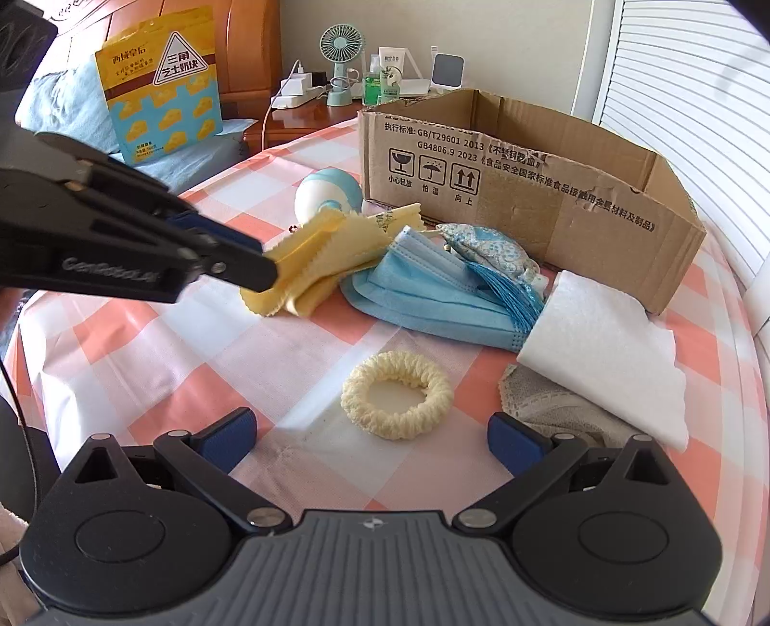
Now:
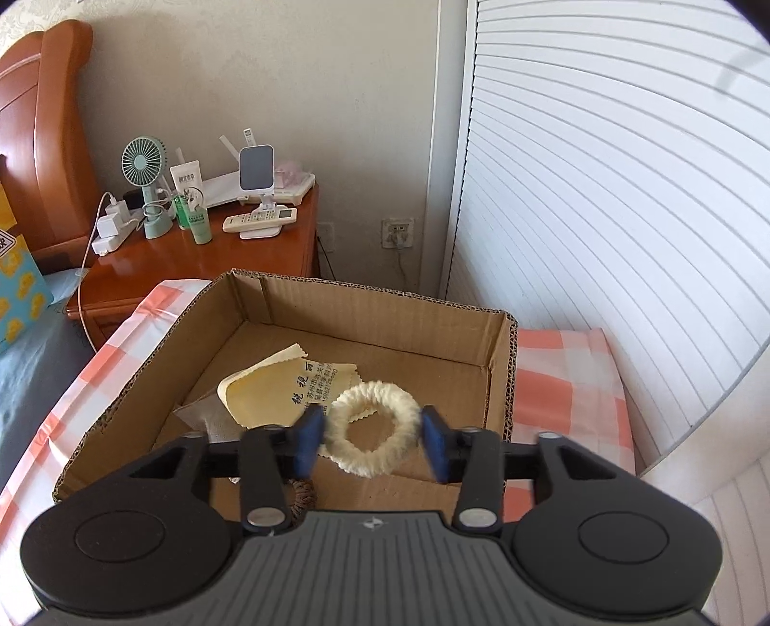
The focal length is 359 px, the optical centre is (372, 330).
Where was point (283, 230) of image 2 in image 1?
hidden
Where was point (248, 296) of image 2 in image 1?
[484, 110]
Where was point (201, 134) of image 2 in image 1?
[385, 44]
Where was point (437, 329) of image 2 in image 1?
[615, 157]
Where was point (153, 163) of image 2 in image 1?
[353, 46]
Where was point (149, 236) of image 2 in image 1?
[331, 104]
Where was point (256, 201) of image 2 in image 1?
hidden
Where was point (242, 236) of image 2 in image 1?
hidden
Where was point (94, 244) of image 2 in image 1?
[274, 99]
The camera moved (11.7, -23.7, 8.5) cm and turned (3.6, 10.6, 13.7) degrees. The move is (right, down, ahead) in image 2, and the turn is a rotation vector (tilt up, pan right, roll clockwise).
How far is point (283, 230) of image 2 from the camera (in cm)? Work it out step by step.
Match in image 1: hidden, so can't triangulate
Estimated depth ≈ 61.0 cm
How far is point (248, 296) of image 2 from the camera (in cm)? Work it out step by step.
Match in image 1: (484, 110)
Lens distortion: too large to triangulate
Estimated depth ≈ 31.9 cm
